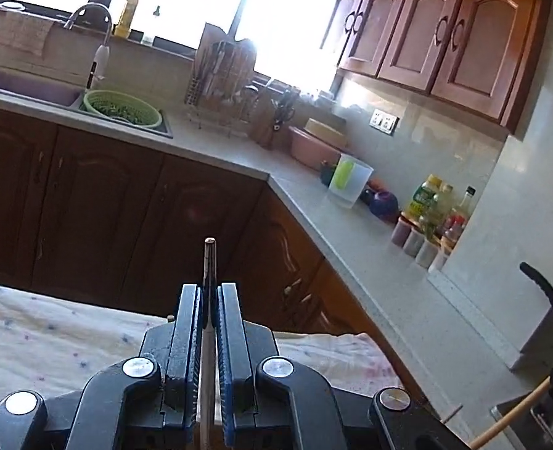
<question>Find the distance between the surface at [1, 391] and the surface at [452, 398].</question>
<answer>Estimated: 0.64 m.</answer>
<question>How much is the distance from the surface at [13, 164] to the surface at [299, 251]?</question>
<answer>Roughly 0.92 m.</answer>
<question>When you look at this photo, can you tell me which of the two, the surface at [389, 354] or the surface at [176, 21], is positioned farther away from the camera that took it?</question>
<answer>The surface at [176, 21], I'd say.</answer>
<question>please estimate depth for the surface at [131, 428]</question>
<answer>Somewhere near 0.07 m.</answer>
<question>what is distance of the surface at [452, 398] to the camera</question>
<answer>Roughly 0.54 m from the viewpoint.</answer>
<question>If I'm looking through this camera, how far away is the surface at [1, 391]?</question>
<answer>0.29 m from the camera.</answer>
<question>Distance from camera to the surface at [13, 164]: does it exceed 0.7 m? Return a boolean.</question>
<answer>true</answer>
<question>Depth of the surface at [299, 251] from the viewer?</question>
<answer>Roughly 1.04 m.</answer>
